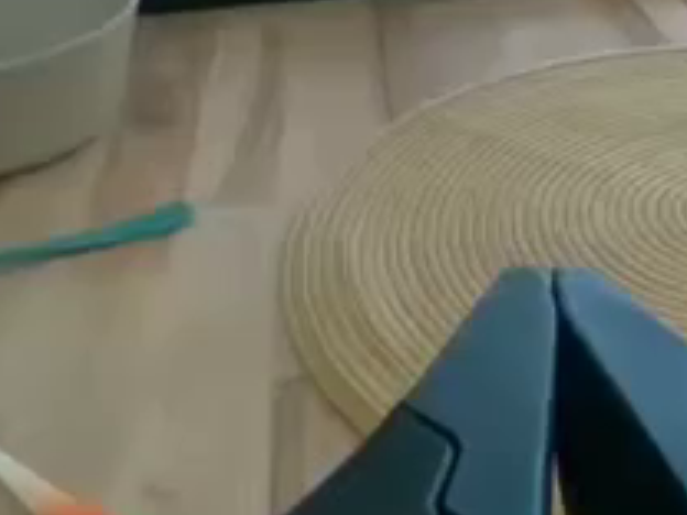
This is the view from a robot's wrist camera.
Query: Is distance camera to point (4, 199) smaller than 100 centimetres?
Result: yes
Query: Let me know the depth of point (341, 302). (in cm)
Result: 41 centimetres
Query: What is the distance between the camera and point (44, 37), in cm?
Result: 61 centimetres
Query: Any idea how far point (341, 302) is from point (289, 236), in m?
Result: 0.06 metres
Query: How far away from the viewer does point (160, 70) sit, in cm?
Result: 64 centimetres
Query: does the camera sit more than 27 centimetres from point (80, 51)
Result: yes
